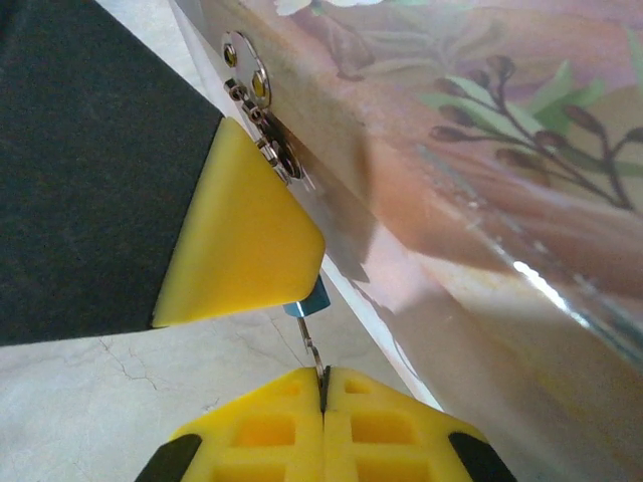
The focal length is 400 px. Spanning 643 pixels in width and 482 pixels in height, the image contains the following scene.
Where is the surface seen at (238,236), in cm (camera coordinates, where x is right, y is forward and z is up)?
(-1.3, 6.7, 0.1)

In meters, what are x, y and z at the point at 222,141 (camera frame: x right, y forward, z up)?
(-0.015, 0.064, 0.016)

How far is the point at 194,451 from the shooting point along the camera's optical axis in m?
0.060

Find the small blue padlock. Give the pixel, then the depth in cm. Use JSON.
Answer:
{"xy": [309, 301], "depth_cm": 9.0}

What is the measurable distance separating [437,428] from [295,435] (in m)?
0.023

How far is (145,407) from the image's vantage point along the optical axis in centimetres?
20.8

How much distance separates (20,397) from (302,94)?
0.291 meters

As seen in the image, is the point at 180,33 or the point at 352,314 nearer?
the point at 352,314

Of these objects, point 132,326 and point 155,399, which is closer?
point 132,326

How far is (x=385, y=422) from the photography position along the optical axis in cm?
7.2

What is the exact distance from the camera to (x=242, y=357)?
0.198 m

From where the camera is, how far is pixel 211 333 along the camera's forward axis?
0.694 ft

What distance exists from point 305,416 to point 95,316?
0.125 ft

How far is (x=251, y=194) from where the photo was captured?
0.222 ft

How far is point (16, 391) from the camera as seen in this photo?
25.5 centimetres

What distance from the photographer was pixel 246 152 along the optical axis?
0.066 m

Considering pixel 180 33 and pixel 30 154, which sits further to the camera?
pixel 180 33

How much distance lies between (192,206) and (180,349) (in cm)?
17.6

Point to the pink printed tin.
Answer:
(452,151)

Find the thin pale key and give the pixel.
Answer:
(315,353)

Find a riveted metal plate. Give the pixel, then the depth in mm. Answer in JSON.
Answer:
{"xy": [246, 70], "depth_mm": 83}
